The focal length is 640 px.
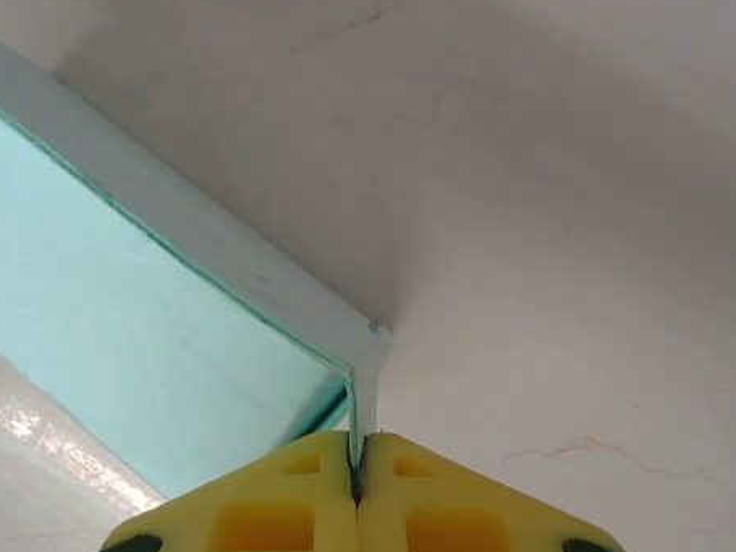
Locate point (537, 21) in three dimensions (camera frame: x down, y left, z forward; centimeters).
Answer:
(-8.8, -5.9, 21.8)

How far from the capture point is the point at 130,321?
125 millimetres

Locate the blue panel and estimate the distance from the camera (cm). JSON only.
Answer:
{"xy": [47, 240], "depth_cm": 13.0}

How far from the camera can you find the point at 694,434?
0.708 feet

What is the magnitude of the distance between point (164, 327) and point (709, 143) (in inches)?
7.45

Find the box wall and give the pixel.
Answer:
(368, 377)

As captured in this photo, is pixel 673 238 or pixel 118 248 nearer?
pixel 118 248

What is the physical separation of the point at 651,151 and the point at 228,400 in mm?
169

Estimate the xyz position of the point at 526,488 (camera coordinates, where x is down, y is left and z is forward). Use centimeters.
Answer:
(7.1, -5.3, 21.8)

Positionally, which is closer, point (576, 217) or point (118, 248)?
point (118, 248)

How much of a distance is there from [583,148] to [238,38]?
12.7cm

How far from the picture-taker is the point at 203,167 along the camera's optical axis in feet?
0.728

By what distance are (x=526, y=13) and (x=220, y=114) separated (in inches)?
4.45

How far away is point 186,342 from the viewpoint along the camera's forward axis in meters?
0.122

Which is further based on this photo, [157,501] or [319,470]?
[157,501]

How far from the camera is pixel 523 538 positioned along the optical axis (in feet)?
0.213

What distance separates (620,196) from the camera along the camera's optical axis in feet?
0.711

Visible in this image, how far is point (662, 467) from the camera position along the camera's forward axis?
216 mm

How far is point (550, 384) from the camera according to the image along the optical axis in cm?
21.8
